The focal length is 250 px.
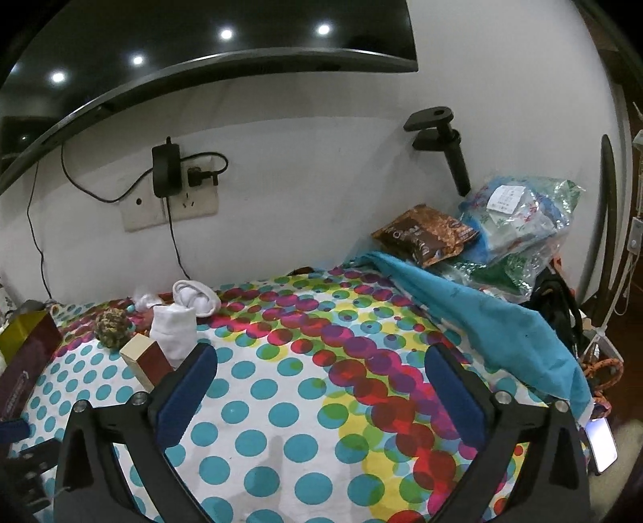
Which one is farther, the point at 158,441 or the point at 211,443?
the point at 211,443

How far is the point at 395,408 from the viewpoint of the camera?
0.553ft

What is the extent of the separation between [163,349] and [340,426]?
17.3 cm

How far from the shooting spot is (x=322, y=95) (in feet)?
0.964

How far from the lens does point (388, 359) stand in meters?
0.219

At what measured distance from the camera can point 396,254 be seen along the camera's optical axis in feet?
1.135

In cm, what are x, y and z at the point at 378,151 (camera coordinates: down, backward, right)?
(-19.0, -34.6, 9.1)

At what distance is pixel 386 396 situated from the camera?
7.13 inches

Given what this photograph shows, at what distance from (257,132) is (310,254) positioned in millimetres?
207

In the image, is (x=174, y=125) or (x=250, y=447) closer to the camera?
(x=250, y=447)

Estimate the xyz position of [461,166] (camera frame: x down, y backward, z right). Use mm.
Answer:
(-173, -325, 229)

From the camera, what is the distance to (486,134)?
1.192 ft

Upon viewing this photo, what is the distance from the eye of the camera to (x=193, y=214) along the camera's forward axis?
1.060ft

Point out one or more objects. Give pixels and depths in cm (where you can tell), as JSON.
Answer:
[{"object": "phone", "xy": [603, 443]}, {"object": "blue cloth", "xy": [502, 329], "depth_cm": 17.4}]

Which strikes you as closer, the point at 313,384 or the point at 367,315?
the point at 313,384

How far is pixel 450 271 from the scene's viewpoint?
0.281 metres

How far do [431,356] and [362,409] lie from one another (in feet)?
0.331

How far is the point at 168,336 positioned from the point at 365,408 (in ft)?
0.603
